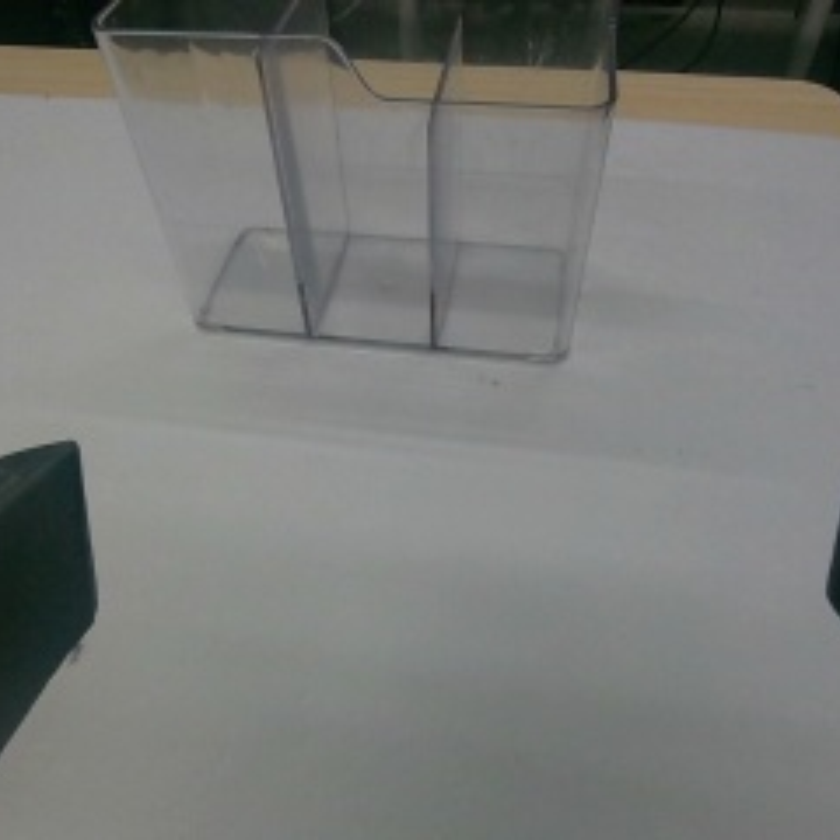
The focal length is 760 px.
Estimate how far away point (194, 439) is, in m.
0.229
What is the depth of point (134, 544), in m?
0.206
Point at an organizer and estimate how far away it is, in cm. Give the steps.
Position in the image: (376, 180)
Endpoints: (148, 180), (600, 180)
Size in pixels = 600 − 148 = 452 px
Actual size ≈ 12.4 cm
Distance from the camera = focal length × actual size ÷ size in pixels = 760 × 12.4 ÷ 452 = 20.8 cm
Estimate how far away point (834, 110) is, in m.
0.372
